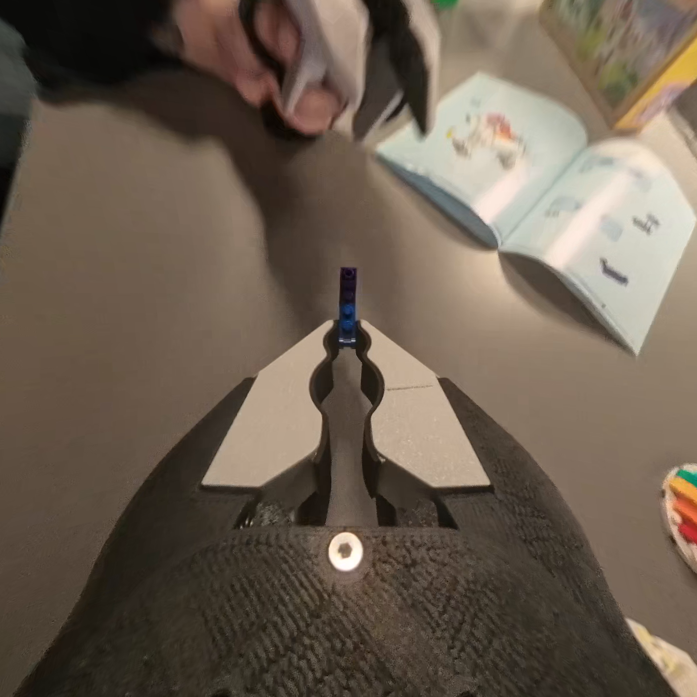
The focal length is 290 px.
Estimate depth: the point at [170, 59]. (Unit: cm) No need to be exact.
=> 24 centimeters
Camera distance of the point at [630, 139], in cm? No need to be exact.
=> 29 centimeters
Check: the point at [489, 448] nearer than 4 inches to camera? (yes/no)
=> yes
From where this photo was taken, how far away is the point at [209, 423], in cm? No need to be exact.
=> 8 centimeters
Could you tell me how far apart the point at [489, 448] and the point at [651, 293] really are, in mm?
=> 256 millimeters
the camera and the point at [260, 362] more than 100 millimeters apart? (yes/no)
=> yes
